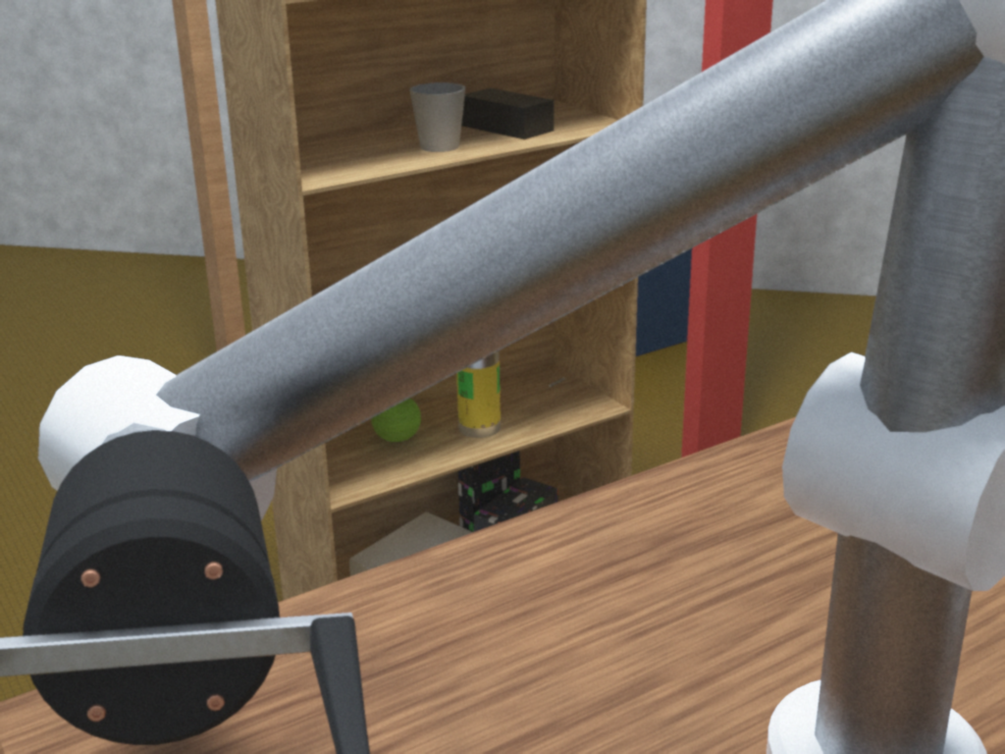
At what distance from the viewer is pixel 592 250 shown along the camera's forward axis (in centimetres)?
42.7

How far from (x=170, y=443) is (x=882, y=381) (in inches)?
9.85

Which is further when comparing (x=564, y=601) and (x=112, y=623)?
(x=564, y=601)

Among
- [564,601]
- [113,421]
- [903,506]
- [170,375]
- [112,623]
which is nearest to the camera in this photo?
[112,623]

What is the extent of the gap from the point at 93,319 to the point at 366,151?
199.6 cm

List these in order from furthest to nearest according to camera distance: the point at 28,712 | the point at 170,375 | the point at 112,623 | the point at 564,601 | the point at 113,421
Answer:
1. the point at 564,601
2. the point at 28,712
3. the point at 170,375
4. the point at 113,421
5. the point at 112,623

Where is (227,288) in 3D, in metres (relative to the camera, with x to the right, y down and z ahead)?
(-0.580, -0.187, 2.593)

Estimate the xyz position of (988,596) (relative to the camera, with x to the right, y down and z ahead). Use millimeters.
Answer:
(262, 118, 665)

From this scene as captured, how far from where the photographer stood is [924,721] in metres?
0.482

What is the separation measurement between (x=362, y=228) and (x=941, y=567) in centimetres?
134.9

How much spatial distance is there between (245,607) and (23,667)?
63 mm

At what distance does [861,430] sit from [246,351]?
0.758ft

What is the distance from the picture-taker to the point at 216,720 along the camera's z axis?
37.2cm

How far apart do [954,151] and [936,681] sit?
20.6 centimetres

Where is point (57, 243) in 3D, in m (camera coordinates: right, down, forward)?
(-1.395, -0.417, 3.859)

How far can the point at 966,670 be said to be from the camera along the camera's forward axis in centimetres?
61.0

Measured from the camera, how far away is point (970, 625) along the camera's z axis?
2.105 ft

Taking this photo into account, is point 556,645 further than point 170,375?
Yes

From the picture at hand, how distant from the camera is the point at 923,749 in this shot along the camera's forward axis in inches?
19.26

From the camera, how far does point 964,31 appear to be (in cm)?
38.4

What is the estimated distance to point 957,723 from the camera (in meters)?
0.525

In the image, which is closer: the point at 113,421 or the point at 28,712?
the point at 113,421

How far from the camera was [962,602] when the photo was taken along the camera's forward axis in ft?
1.523
